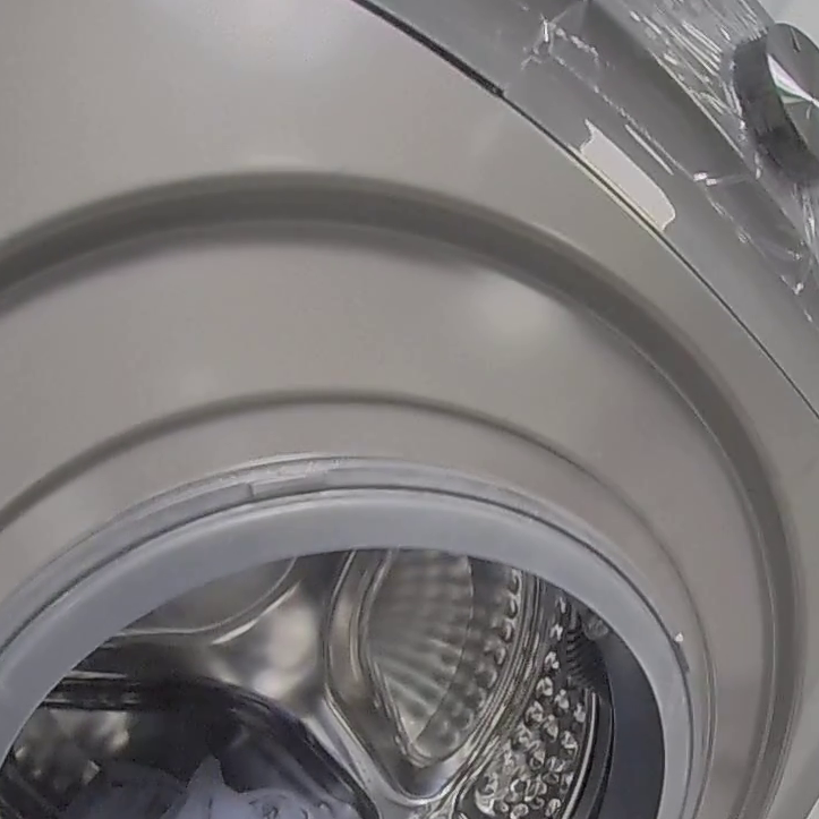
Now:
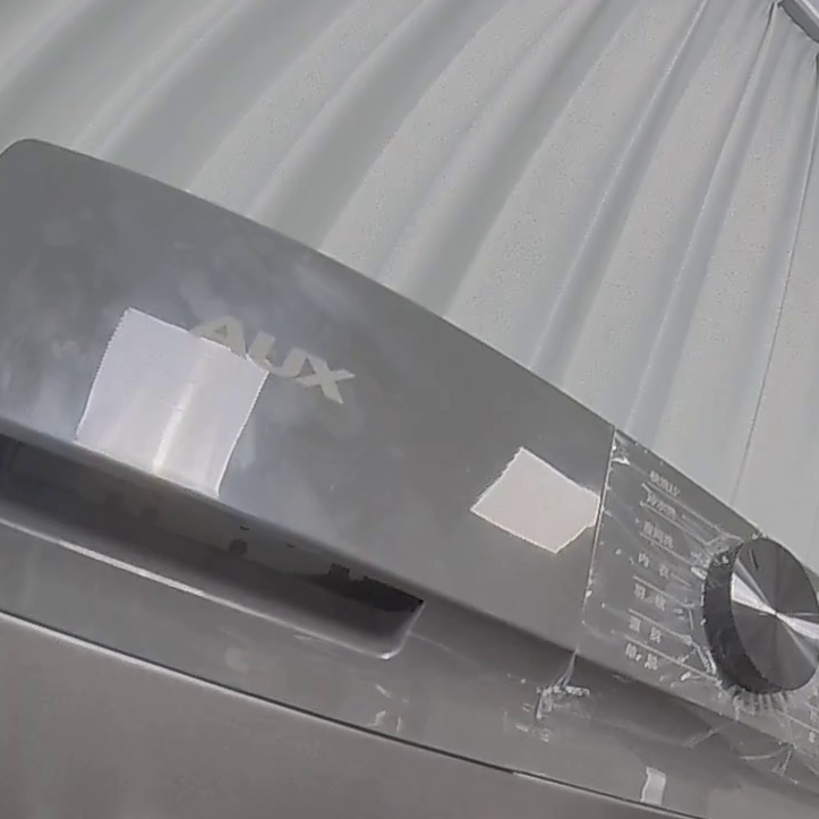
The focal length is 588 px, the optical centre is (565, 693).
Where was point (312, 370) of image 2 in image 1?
out of view
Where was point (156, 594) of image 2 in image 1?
out of view
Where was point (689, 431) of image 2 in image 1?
hidden
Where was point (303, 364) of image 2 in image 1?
out of view
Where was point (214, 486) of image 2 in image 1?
out of view
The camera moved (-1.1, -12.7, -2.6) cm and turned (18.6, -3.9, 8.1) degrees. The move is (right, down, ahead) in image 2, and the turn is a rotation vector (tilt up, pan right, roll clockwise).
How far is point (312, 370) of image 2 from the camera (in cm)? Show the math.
Same point in image 1: out of view, so can't triangulate
Depth by eye ~ 13.2 cm
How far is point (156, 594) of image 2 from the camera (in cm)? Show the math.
Same point in image 1: out of view, so can't triangulate
Depth by eye ~ 12.1 cm
